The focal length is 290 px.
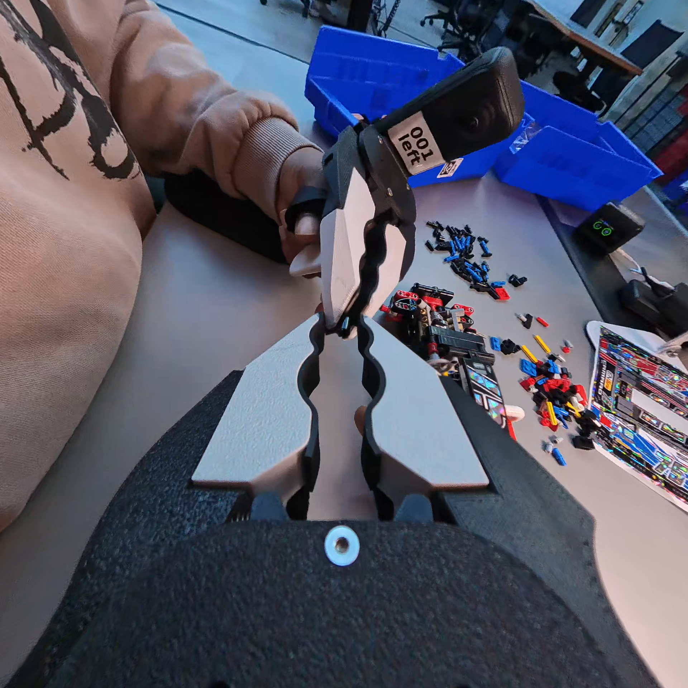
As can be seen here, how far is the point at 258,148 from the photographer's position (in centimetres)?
24.4

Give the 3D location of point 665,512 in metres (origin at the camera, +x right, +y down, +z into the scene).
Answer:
(0.307, 0.161, 0.276)

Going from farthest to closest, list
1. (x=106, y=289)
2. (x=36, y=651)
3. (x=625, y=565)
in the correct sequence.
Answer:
(x=625, y=565), (x=106, y=289), (x=36, y=651)

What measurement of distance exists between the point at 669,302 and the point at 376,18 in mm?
4255

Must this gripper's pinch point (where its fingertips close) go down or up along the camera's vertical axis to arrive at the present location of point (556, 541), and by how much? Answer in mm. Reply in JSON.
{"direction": "down", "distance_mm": 51}

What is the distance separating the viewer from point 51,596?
14.1 cm

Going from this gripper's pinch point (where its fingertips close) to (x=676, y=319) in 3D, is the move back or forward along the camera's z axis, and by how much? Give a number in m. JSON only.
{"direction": "forward", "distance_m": 0.269}

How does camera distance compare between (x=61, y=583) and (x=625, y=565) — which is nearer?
(x=61, y=583)

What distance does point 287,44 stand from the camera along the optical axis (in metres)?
2.410

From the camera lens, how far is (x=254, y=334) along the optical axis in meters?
0.244

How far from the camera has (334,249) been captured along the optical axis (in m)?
0.153

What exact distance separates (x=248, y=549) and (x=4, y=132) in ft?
0.719

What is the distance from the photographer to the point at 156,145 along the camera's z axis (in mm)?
268

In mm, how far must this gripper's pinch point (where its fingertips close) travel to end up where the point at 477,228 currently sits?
391

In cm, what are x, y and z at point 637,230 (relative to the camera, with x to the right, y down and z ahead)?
(49.9, -19.3, 49.1)

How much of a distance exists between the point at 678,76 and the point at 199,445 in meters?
6.161

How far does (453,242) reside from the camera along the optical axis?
39.4cm

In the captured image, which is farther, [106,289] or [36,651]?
[106,289]

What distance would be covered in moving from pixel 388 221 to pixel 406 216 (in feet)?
0.052

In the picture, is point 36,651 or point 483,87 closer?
point 36,651

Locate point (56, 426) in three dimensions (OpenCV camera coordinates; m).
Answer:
(-0.157, 0.045, 0.157)

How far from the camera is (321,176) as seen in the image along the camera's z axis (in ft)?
0.665

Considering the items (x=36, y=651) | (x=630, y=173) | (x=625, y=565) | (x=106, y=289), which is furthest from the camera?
(x=630, y=173)

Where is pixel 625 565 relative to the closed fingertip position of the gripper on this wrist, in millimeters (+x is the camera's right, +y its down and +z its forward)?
(231, 196, 84)

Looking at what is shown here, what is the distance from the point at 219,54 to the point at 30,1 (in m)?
2.647

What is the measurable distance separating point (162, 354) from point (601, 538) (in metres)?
0.385

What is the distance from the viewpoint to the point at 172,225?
0.277m
